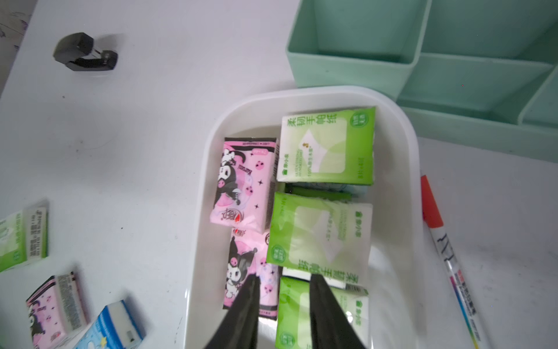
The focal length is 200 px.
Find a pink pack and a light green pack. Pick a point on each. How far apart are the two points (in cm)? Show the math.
Pink pack: pixel (243, 206), depth ≈ 15.5 cm
Light green pack: pixel (326, 151), depth ≈ 14.4 cm
Offset in the image plane ≈ 7.5 cm
Depth offset = 15.5 - 14.4 = 1.1 cm
Total distance = √(offset in the image plane² + depth offset²) = √(7.5² + 1.1²) = 7.6 cm
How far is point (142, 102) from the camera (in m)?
0.29
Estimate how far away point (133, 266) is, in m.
0.25
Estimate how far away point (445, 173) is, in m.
0.17
